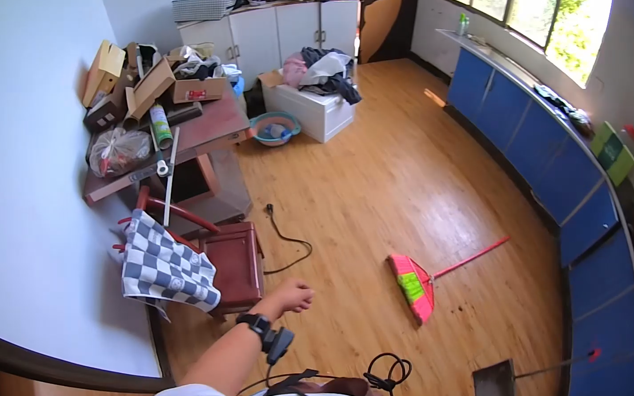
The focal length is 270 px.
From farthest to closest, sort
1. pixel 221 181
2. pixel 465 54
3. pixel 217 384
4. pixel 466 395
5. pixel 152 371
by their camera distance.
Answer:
1. pixel 465 54
2. pixel 221 181
3. pixel 466 395
4. pixel 152 371
5. pixel 217 384

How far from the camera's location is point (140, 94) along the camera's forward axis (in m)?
1.019

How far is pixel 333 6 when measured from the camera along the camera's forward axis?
1831 mm

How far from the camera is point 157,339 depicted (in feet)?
3.307

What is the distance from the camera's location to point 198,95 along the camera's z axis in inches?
42.10

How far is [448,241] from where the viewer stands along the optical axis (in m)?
1.475

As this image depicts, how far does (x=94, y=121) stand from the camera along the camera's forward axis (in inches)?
38.18

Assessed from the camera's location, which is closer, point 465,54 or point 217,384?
point 217,384

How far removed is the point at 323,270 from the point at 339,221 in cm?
30.4

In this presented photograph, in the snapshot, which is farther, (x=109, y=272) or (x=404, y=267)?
(x=404, y=267)

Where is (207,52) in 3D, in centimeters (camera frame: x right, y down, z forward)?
(-75.4, -106.6, 164.5)

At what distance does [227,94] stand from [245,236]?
2.148 feet

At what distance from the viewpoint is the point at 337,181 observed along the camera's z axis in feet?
5.666

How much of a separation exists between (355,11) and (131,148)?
7.184ft

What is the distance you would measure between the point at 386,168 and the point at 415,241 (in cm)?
56.1

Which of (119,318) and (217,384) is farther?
(119,318)

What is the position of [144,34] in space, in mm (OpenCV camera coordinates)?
(-1285, -1320, 1526)

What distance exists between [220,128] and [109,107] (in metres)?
0.580

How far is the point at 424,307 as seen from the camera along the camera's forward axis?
3.918ft

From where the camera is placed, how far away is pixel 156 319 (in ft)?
3.546

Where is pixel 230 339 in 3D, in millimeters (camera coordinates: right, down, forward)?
(-130, 217, 363)

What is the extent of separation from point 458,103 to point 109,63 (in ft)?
7.874

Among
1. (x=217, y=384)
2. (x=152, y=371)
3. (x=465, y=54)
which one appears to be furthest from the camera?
(x=465, y=54)
